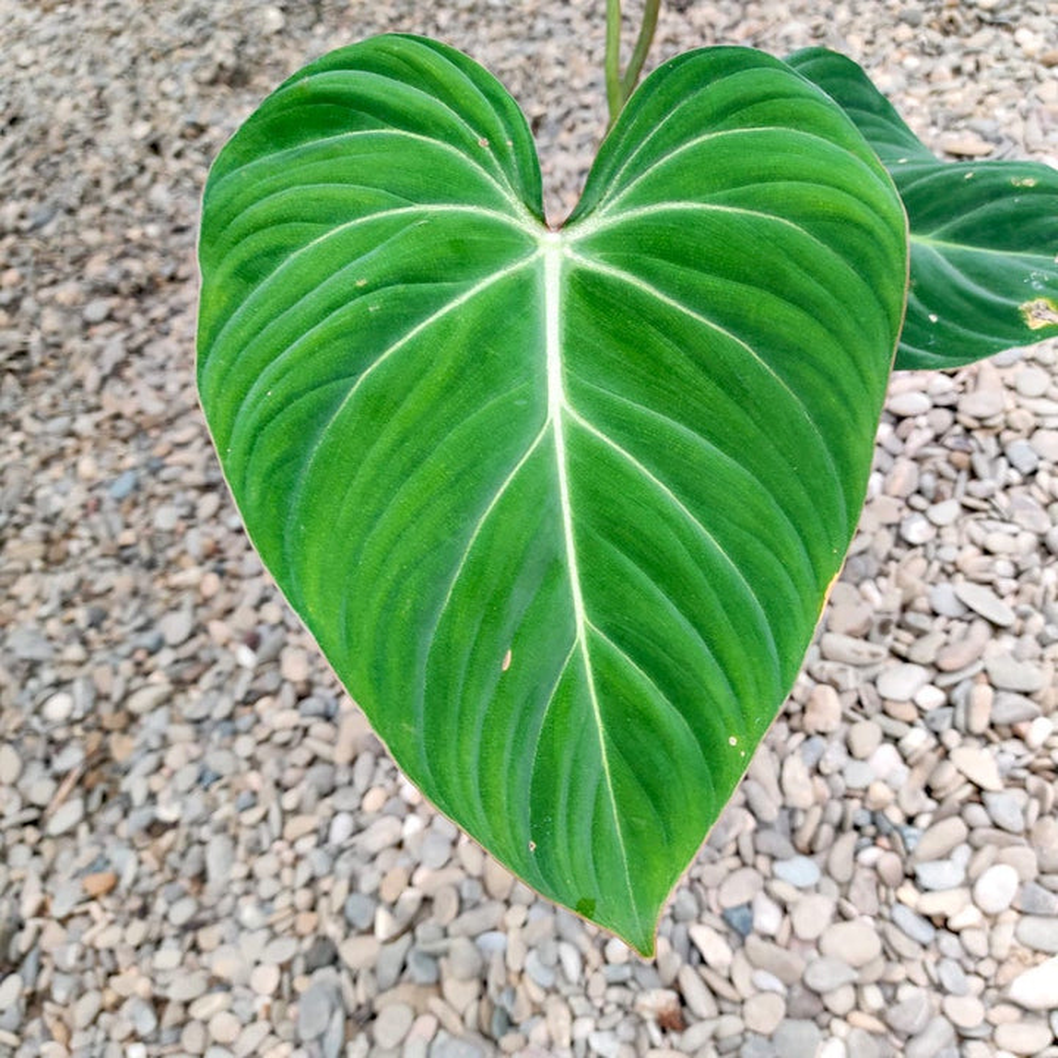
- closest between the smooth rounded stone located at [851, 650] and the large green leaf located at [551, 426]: the large green leaf
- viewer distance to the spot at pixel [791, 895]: 75.5 cm
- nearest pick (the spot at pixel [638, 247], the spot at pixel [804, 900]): the spot at pixel [638, 247]
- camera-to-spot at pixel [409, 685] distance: 45.3 cm
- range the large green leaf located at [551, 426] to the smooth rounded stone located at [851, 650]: 40.7 cm
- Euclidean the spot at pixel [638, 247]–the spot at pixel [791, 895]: 38.2 cm
